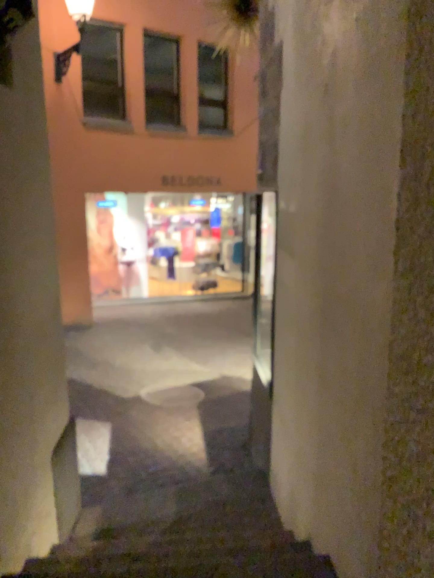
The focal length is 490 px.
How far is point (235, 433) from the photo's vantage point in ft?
14.8

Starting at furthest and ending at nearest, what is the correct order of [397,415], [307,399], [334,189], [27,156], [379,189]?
[307,399] → [27,156] → [334,189] → [379,189] → [397,415]

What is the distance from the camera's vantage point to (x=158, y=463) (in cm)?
388

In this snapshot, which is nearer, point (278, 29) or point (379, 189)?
point (379, 189)

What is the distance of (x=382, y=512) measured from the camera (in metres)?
1.40

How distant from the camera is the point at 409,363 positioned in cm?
118

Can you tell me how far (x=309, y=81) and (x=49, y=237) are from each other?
1491mm

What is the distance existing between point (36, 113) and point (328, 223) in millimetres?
1480

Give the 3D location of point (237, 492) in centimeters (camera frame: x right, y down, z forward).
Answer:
(15, 145, 335)

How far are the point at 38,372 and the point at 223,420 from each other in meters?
2.85

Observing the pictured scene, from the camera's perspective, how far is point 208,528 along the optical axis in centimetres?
287

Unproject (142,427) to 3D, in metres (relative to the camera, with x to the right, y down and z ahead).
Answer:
(-0.69, 1.36, 4.57)

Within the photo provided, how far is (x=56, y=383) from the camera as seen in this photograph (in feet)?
8.65

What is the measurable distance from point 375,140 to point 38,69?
1780mm

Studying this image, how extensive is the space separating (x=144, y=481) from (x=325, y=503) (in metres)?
1.89

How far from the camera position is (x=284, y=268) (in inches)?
111

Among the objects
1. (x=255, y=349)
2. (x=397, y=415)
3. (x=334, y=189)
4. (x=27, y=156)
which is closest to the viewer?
(x=397, y=415)

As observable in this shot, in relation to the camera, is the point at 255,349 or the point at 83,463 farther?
the point at 255,349

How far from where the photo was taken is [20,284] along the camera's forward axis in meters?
2.06

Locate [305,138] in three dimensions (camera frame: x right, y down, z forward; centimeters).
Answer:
(44, -71, 238)

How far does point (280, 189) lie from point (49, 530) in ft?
7.06

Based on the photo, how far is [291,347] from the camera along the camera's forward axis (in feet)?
8.75

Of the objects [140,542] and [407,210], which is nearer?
[407,210]
